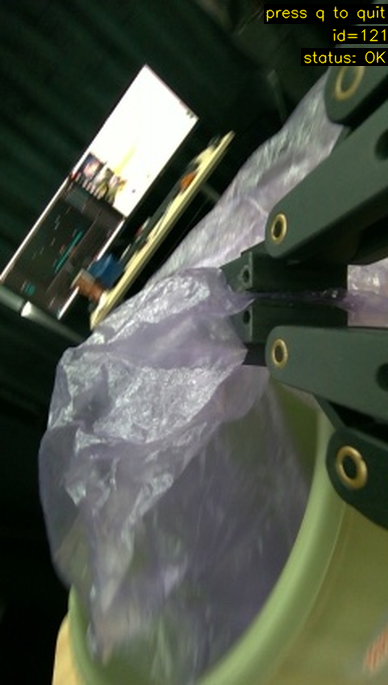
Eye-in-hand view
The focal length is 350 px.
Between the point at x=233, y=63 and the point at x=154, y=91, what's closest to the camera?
The point at x=154, y=91.
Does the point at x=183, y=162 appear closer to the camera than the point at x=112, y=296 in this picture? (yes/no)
No.
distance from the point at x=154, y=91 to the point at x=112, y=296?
102 centimeters.
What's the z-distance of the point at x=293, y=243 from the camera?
7 centimeters.
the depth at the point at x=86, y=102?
176 centimeters.
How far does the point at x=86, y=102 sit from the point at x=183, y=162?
56 centimeters.
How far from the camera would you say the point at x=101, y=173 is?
170 centimeters.
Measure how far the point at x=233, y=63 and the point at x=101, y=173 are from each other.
100 centimeters.
